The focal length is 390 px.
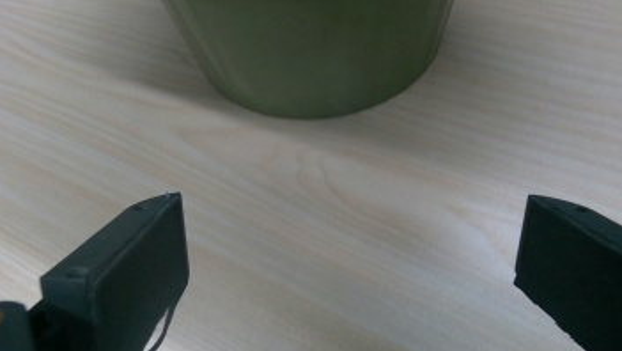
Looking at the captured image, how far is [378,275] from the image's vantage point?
17.1cm

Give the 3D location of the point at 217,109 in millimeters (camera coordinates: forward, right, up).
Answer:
(234, -57, 40)

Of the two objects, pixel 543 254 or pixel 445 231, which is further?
pixel 445 231

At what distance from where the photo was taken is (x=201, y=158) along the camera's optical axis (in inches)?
8.48

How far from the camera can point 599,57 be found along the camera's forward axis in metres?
0.225

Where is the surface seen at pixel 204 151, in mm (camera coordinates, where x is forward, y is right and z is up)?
(218, -60, 13)

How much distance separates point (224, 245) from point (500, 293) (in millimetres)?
126

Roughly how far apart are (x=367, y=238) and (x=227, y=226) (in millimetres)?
69

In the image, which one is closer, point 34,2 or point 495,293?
point 495,293

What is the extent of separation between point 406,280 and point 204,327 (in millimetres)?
91

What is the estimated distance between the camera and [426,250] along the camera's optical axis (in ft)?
0.572

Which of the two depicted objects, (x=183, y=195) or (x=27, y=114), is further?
(x=27, y=114)

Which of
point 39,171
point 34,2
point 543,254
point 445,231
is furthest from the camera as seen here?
point 34,2

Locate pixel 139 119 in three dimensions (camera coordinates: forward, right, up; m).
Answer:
(0.236, -0.104, 0.034)

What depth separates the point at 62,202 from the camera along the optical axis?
20.9 centimetres

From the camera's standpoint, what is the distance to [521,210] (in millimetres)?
180

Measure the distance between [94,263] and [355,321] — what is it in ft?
0.398

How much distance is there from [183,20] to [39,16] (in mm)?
191

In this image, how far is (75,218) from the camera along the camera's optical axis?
0.202m

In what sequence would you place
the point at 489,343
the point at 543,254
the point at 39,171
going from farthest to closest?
the point at 39,171 > the point at 489,343 > the point at 543,254

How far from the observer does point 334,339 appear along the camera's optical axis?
0.158m

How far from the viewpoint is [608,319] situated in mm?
69

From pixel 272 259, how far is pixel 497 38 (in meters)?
0.196
